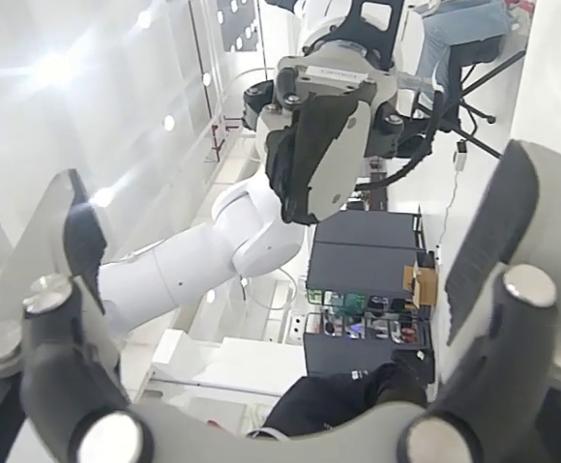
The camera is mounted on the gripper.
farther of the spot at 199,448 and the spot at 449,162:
The spot at 449,162.
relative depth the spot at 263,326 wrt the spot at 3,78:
2.30 meters.
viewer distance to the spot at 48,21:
4.04 meters.
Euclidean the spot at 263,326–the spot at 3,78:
4.23 meters.
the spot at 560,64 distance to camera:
0.36 meters.
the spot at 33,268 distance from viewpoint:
0.09 meters.
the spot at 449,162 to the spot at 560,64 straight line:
4.07 meters.
